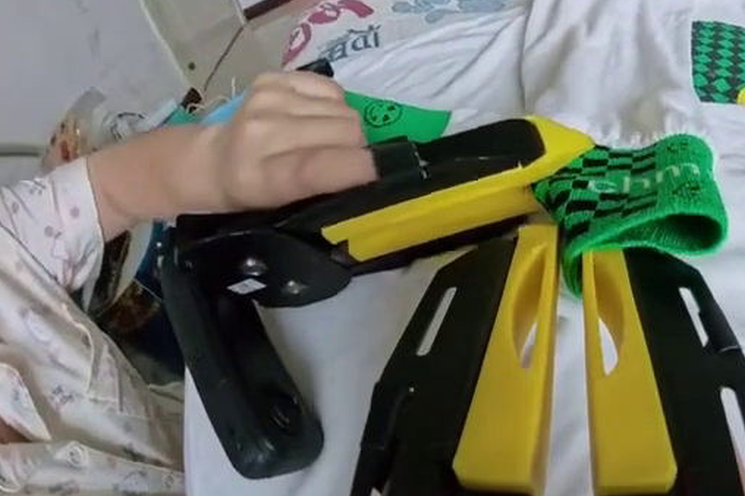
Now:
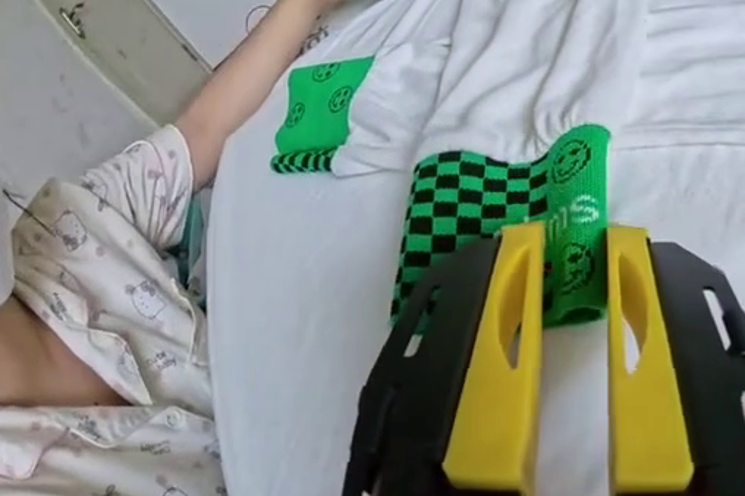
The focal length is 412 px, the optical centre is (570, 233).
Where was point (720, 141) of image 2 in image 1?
out of view
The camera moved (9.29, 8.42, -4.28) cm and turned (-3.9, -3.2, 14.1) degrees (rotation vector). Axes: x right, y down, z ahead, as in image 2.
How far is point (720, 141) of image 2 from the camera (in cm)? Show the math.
Match in image 1: out of view, so can't triangulate
Depth by eye ≈ 25.0 cm
